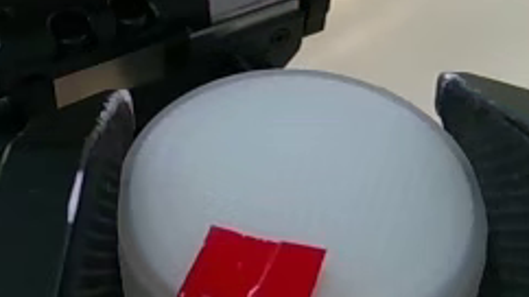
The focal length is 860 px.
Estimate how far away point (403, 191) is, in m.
0.083
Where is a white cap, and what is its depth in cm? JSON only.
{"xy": [278, 156], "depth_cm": 8.7}
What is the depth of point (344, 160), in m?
0.087
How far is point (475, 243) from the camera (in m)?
0.078
